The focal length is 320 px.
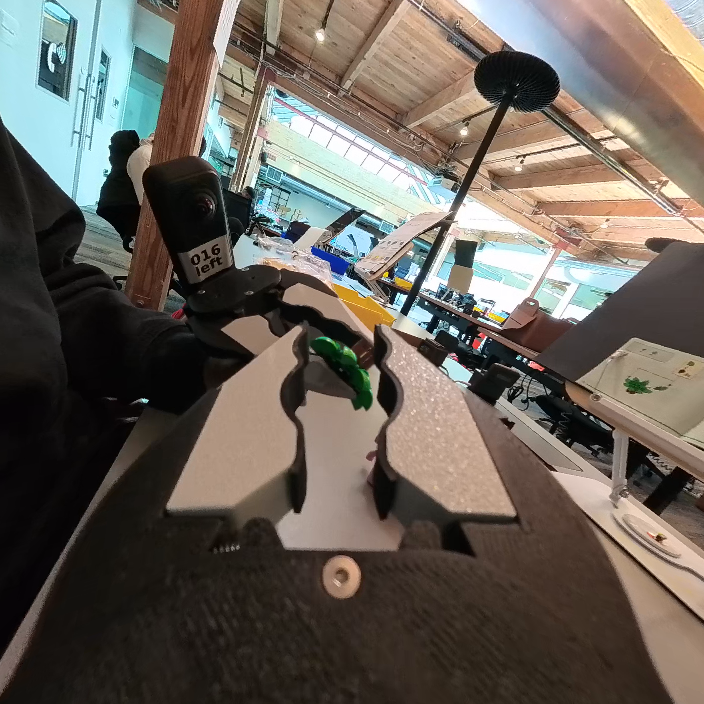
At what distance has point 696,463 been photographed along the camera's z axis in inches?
13.56

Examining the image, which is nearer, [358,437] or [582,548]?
[582,548]

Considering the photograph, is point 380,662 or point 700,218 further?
point 700,218

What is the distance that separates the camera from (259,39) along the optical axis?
15.379ft

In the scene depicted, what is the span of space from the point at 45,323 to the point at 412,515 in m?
0.27

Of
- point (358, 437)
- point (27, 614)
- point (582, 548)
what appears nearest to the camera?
point (582, 548)

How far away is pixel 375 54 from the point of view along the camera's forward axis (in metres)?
4.47

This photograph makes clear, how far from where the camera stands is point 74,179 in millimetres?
3931

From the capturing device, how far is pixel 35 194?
297 mm

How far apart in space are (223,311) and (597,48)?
3.38 metres

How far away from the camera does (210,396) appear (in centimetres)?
9.0

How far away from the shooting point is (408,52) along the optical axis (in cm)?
418.1

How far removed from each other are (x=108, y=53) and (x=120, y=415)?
19.432ft

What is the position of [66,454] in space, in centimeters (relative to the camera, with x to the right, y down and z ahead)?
(-18.9, 6.8, 20.6)

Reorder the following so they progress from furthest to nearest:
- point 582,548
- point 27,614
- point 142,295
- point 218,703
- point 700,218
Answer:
1. point 700,218
2. point 142,295
3. point 27,614
4. point 582,548
5. point 218,703

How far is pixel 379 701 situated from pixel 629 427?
0.51 metres

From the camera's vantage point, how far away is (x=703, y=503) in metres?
3.07

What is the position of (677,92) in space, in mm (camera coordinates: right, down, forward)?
(2446, -1954, 2525)

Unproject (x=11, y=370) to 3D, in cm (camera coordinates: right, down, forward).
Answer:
(-18.0, 1.0, 16.5)

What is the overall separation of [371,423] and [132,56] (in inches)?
257.57

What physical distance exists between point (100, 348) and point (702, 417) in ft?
2.08

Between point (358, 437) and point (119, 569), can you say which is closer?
point (119, 569)

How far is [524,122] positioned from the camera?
4.65 meters
